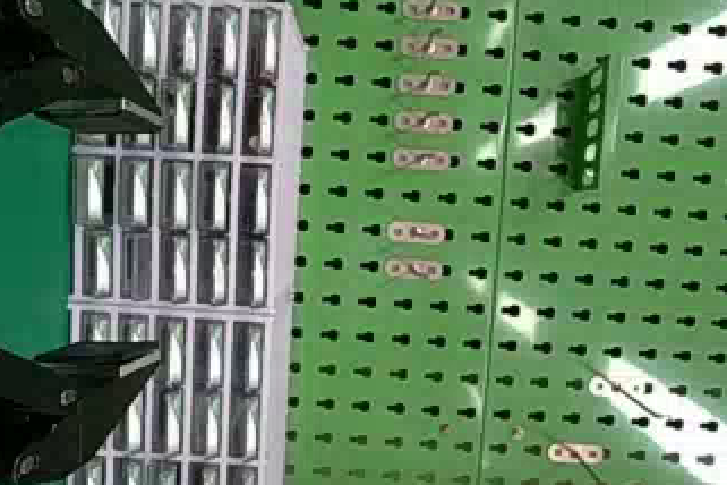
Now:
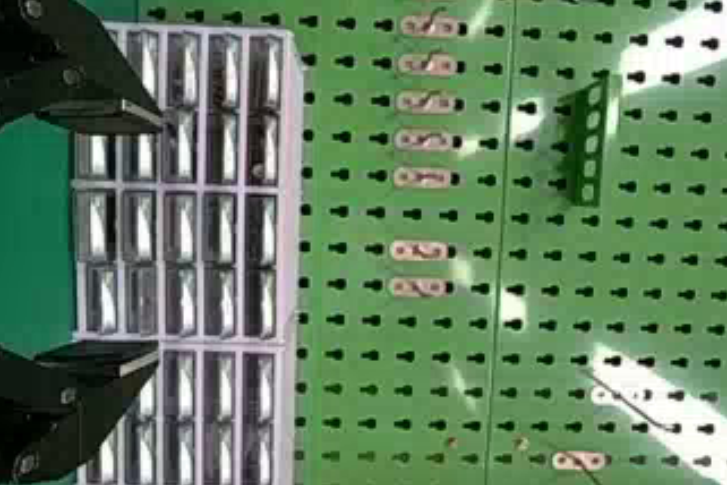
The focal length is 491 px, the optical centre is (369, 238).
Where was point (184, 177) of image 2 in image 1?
[181, 145]
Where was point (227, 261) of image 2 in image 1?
[221, 229]
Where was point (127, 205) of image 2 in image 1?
[125, 171]
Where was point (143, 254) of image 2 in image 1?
[139, 220]
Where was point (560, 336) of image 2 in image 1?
[558, 324]
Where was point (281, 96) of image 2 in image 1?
[279, 67]
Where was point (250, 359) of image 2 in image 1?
[240, 328]
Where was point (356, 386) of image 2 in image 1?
[350, 368]
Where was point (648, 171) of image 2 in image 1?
[652, 158]
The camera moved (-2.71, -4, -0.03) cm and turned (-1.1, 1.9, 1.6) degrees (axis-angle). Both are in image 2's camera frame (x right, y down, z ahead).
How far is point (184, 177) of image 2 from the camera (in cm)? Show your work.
In image 1: (181, 145)
Lens distortion: small
Corrected for the turn = (181, 145) rotated by (1.1, -1.9, -1.6) degrees = (159, 139)
Parallax in y = 139 - 177 = -38 px
Pixels from centre = 139 - 238 = -99 px
Depth = (focal length × move down - pixels from centre × move ahead) / parallax = (491 × (-4) - (-99) × (-0.03)) / (-38) = (-1964 - 2.97) / (-38) = -1966.97 / (-38) = 51.8 cm
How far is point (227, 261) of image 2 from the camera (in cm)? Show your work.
In image 1: (221, 229)
Lens distortion: small
Corrected for the turn = (221, 229) rotated by (1.1, -1.9, -1.6) degrees = (203, 224)
Parallax in y = 224 - 261 = -37 px
Pixels from centre = 224 - 238 = -14 px
Depth = (focal length × move down - pixels from centre × move ahead) / parallax = (491 × (-4) - (-14) × (-0.03)) / (-37) = (-1964 - 0.42) / (-37) = -1964.42 / (-37) = 53.1 cm
